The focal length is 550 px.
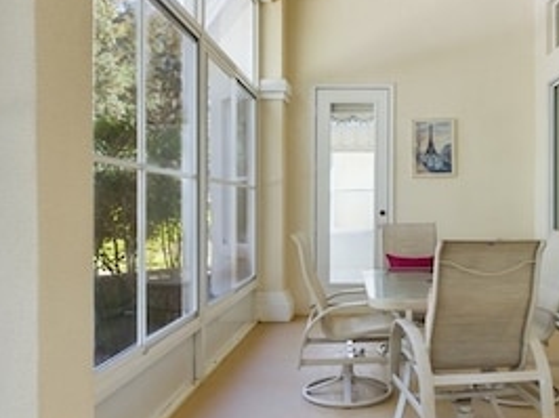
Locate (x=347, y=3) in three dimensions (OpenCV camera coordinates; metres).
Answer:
(0.73, -2.10, 5.56)

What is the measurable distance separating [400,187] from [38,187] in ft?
15.0

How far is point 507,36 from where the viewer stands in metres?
5.39

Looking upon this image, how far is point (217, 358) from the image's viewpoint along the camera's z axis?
12.9 ft

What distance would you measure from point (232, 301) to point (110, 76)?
2.30 meters

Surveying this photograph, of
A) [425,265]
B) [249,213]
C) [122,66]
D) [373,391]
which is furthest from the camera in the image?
[249,213]

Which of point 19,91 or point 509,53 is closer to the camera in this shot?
point 19,91

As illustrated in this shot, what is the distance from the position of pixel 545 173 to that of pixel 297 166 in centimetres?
243

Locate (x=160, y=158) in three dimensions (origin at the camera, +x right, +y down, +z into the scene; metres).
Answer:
(-0.61, -0.27, 3.07)

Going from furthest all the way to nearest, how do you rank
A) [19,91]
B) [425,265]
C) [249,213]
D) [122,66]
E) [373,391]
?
[249,213] > [425,265] > [373,391] > [122,66] > [19,91]

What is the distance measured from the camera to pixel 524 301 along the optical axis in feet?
6.68

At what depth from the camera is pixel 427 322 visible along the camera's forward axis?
6.75 feet

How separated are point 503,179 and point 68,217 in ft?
15.9

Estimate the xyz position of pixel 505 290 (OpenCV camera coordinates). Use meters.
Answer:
(0.87, 0.31, 2.01)

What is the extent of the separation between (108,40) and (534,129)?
14.4ft

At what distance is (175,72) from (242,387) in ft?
6.19

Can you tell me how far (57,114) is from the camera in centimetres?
141

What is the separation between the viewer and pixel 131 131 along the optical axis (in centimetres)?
270

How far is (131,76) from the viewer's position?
2689 millimetres

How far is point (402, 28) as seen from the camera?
5496 mm

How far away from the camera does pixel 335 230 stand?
566cm

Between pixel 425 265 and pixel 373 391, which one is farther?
pixel 425 265

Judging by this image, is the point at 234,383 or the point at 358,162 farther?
the point at 358,162
